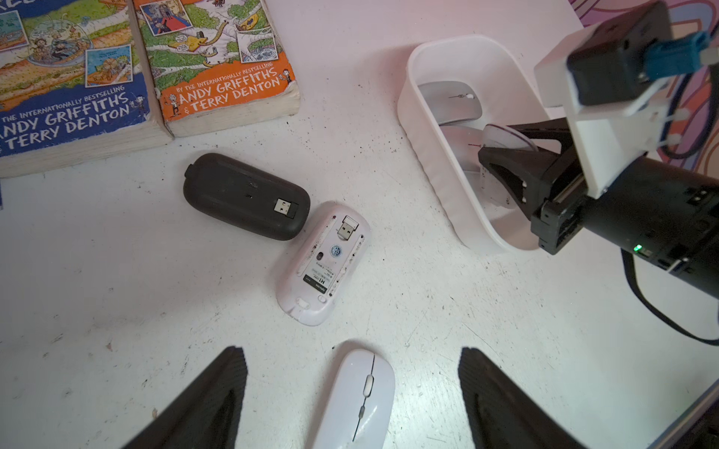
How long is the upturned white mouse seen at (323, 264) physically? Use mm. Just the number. 110
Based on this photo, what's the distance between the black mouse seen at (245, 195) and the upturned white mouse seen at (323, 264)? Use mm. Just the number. 93
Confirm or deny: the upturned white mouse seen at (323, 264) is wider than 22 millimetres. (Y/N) Y.
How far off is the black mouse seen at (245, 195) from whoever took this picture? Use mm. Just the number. 232
